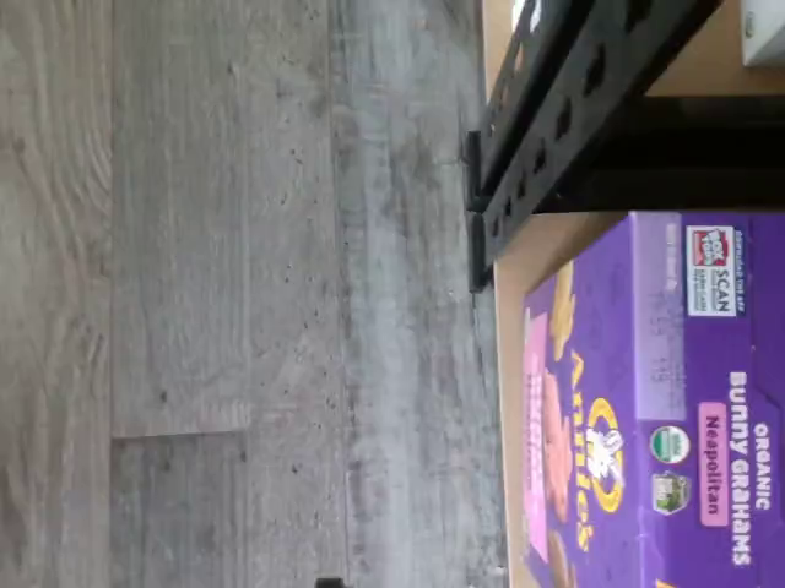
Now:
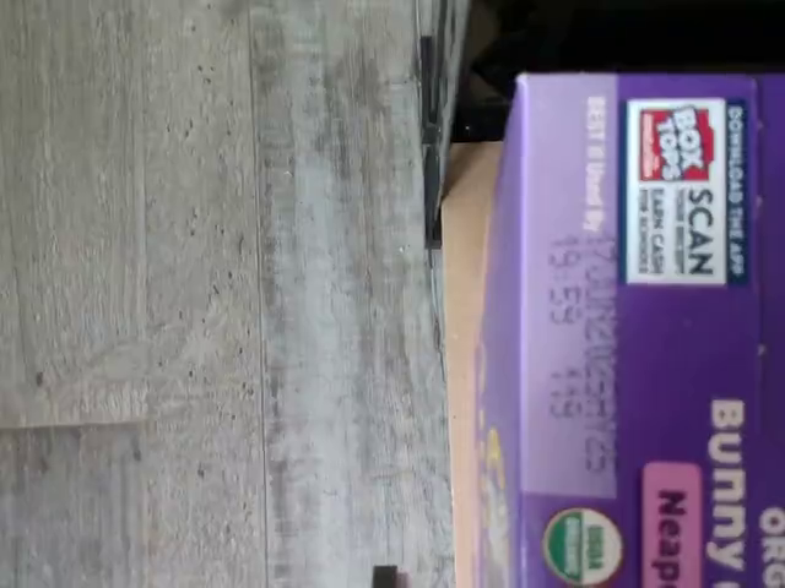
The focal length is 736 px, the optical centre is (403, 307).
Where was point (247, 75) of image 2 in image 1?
[329, 157]
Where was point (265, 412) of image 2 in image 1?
[345, 422]
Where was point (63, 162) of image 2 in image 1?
[183, 224]
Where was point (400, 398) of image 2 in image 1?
[451, 411]
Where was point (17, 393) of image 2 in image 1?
[146, 408]
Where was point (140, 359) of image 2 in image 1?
[245, 380]
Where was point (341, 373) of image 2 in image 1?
[405, 391]
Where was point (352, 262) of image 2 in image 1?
[413, 303]
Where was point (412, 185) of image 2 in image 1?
[459, 244]
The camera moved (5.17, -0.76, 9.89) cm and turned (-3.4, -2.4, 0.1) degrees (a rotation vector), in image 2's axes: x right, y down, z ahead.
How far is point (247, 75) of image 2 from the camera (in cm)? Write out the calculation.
In image 1: (329, 157)
Lens distortion: small
With the camera's turn undone = (329, 157) rotated by (3.4, 2.4, -0.1) degrees = (359, 112)
Disparity in x = 359 - 247 = 112 px
Pixels from centre = 359 - 403 = -44 px
Depth = (focal length × move right - pixels from centre × move ahead) / disparity = (736 × 5.17 - (-44) × 9.89) / 112 = (3805.12 - (-435.16)) / 112 = 4240.28 / 112 = 37.9 cm
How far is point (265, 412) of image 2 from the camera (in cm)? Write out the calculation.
In image 1: (345, 422)
Lens distortion: small
With the camera's turn undone = (345, 422) rotated by (3.4, 2.4, -0.1) degrees = (376, 377)
Disparity in x = 376 - 265 = 111 px
Pixels from centre = 376 - 403 = -27 px
Depth = (focal length × move right - pixels from centre × move ahead) / disparity = (736 × 5.17 - (-27) × 9.89) / 111 = (3805.12 - (-267.03)) / 111 = 4072.15 / 111 = 36.7 cm
